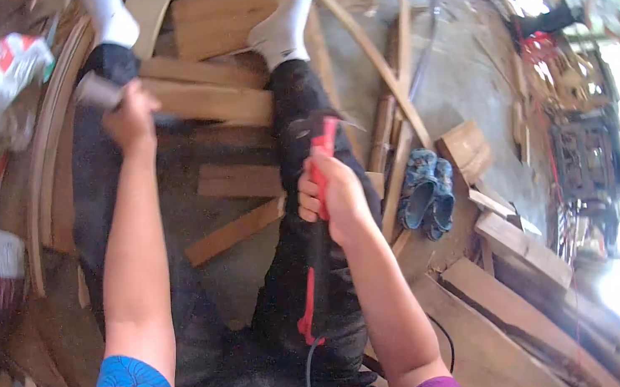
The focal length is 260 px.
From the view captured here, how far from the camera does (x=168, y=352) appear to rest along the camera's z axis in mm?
230

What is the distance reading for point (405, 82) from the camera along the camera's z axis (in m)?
0.79

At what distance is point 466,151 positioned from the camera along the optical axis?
843mm

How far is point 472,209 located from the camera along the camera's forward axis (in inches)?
37.58

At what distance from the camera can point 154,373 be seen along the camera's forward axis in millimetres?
176

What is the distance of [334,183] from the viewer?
12.10 inches

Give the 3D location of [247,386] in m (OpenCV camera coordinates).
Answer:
(-0.090, 0.269, 0.280)

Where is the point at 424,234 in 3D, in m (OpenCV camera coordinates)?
(0.393, 0.136, 0.814)

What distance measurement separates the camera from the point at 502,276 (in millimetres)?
772

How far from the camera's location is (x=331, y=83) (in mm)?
622

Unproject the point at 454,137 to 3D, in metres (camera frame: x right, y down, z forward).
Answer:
(0.534, -0.219, 0.840)

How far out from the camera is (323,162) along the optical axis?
32.3cm
